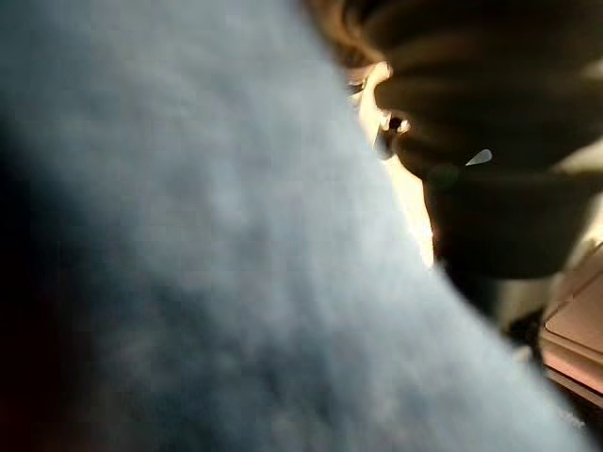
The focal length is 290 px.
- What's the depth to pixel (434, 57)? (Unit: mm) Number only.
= 61
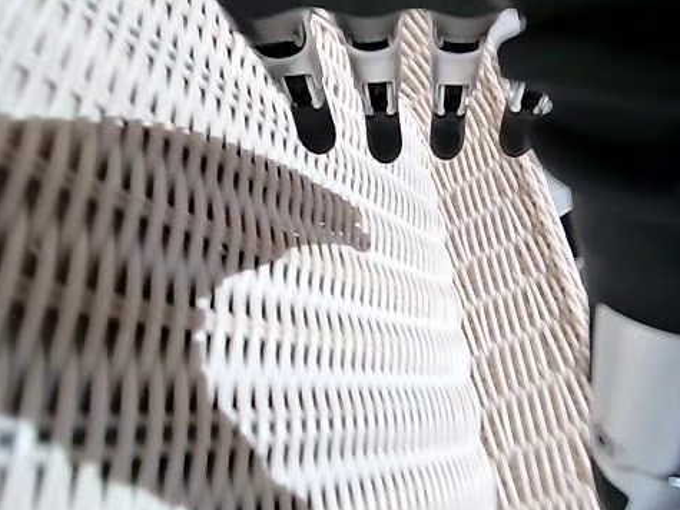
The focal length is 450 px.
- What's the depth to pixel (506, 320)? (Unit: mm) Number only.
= 208
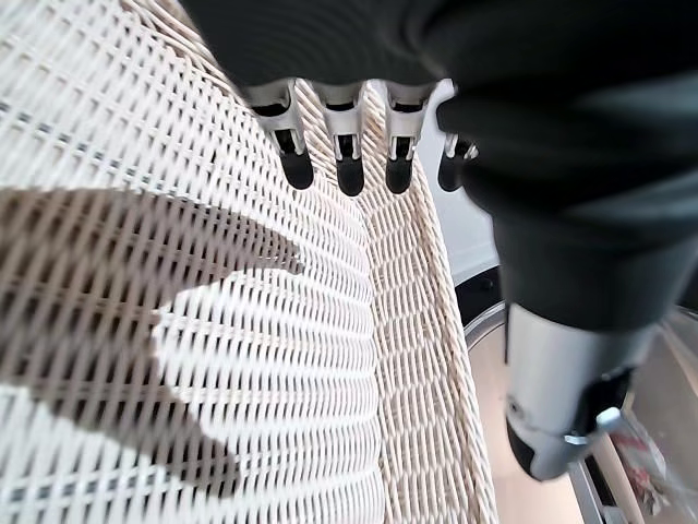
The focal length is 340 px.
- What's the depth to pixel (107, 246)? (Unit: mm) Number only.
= 112
